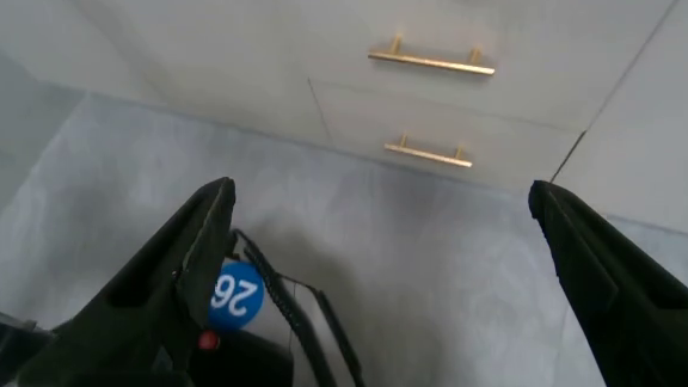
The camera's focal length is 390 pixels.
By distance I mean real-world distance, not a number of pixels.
Prompt: how far apart the spot at x=524, y=67 and the spot at x=153, y=198
Round it.
Response: approx. 80 centimetres

Prompt: Please report the distance between the lens and the spot at x=309, y=259. Round it.
Response: approx. 78 centimetres

Prompt: Judging from the image, how far is the spot at x=583, y=34 from the spot at x=530, y=249? Round it.
Response: approx. 40 centimetres

Prompt: 20 centimetres — is the spot at x=619, y=120 closer than that to the camera?
Response: no

Prompt: How far is it from the spot at x=96, y=244 over to the spot at x=619, y=120? Round it.
Response: approx. 104 centimetres

